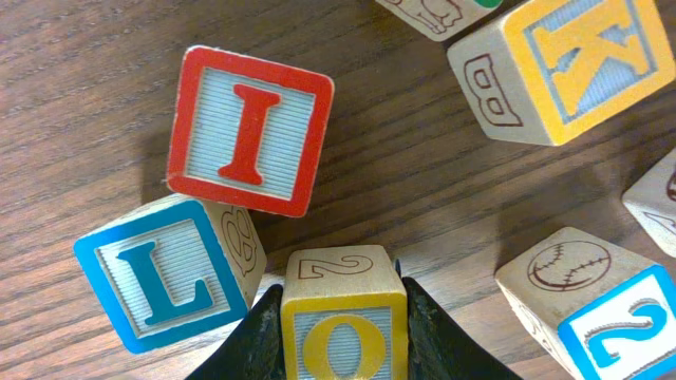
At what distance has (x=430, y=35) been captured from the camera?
0.093 meters

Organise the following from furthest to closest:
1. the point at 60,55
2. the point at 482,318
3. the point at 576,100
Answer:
the point at 482,318
the point at 60,55
the point at 576,100

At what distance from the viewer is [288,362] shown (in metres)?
0.082

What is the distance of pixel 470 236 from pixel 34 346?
0.143 meters

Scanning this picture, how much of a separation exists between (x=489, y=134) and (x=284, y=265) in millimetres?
73

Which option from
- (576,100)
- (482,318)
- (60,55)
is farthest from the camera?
(482,318)

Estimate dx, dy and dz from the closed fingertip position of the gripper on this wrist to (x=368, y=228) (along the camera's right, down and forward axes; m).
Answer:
(0.010, -0.022, 0.012)

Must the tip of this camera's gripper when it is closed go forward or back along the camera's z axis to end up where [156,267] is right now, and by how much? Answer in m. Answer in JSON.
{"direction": "back", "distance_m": 0.021}

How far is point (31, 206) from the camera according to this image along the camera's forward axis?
100 mm

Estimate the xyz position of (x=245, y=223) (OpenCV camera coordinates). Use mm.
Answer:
(-25, 10, 97)

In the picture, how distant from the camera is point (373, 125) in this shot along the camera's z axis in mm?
100

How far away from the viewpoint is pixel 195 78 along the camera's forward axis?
0.217 feet

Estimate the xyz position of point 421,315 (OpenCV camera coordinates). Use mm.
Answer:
(19, 27, 74)

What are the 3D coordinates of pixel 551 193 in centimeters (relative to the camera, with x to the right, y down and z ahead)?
(6.9, 0.2, 10.7)

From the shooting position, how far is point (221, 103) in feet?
0.222

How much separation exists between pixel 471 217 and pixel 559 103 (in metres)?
0.046

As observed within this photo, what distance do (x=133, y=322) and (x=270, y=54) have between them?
0.075 meters

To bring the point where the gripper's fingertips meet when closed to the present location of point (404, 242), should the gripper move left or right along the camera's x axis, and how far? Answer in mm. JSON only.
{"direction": "right", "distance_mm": 22}

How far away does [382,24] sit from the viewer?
9.5 cm

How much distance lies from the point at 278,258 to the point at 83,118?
0.068m

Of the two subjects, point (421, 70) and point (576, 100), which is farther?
point (421, 70)

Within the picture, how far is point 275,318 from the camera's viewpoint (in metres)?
0.078

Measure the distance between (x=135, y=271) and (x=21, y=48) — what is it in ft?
0.234

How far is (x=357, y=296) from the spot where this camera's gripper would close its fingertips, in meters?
0.017

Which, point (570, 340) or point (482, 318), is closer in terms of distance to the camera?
point (570, 340)

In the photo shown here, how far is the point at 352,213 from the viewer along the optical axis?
105 millimetres
